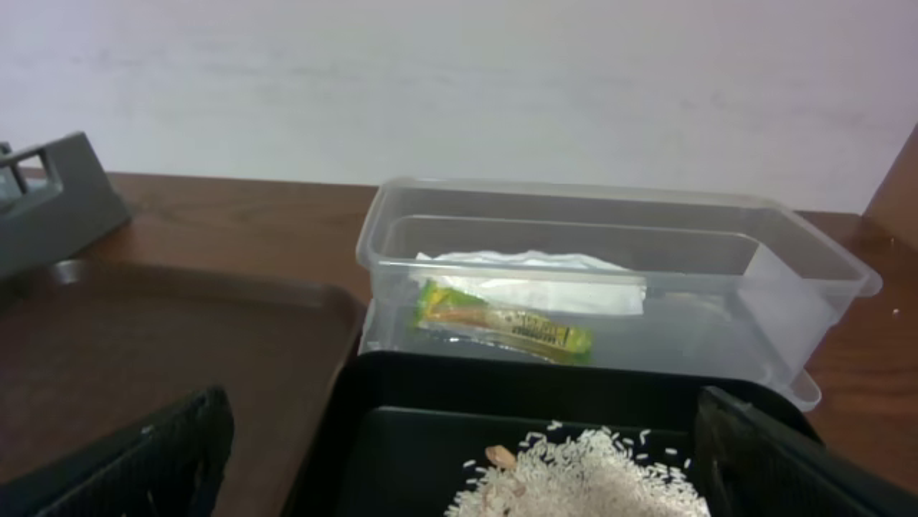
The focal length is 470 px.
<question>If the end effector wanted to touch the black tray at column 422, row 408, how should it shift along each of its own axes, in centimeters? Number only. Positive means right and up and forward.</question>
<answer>(-2.2, -14.6, 16.4)</answer>
